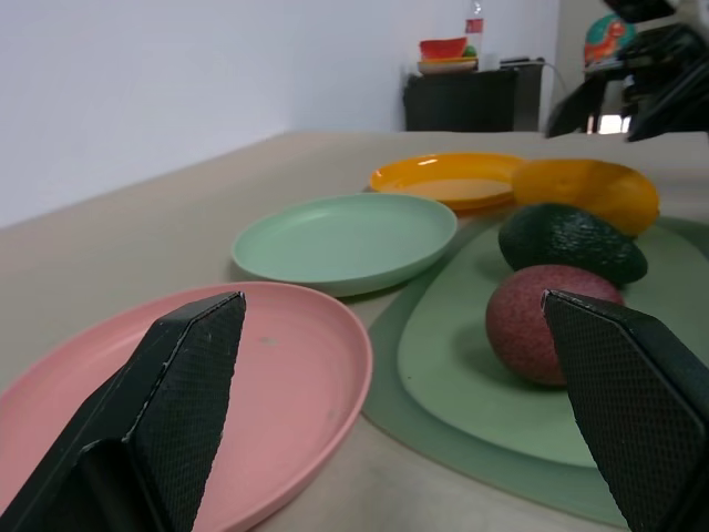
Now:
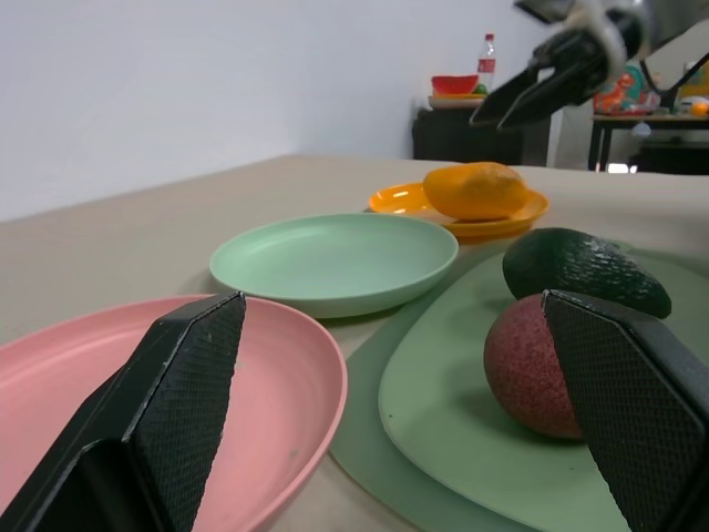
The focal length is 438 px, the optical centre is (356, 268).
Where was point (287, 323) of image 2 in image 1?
[312, 303]
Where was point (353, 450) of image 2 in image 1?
[382, 407]
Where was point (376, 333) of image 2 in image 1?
[391, 304]
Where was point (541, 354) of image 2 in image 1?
[532, 318]
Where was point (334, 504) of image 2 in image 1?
[370, 450]
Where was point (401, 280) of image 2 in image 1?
[407, 257]
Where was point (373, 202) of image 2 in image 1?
[373, 180]
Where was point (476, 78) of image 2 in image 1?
[465, 40]
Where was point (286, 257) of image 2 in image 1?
[299, 241]
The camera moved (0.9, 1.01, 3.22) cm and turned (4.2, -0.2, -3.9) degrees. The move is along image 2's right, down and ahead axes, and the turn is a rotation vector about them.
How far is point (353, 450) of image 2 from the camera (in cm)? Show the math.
Same point in image 1: (382, 407)
Lens distortion: small
Corrected for the turn = (382, 407) rotated by (-4.2, 0.2, 3.9) degrees = (373, 445)
Shift in x = 373 - 353 = 20 px
Pixels from centre = 373 - 356 = 17 px
Depth = (focal length * move right - pixels from centre * move ahead) / shift = (438 * 0.9 - 17 * 3.22) / 20 = (394.2 - 54.74) / 20 = 339.46 / 20 = 17.0 cm
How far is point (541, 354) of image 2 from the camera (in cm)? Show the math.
Same point in image 1: (532, 318)
Lens distortion: small
Corrected for the turn = (532, 318) rotated by (-4.2, 0.2, 3.9) degrees = (531, 363)
Shift in x = 531 - 541 = -10 px
Pixels from centre = 531 - 356 = 175 px
Depth = (focal length * move right - pixels from centre * move ahead) / shift = (438 * 0.9 - 175 * 3.22) / (-10) = (394.2 - 563.5) / (-10) = -169.3 / (-10) = 16.9 cm
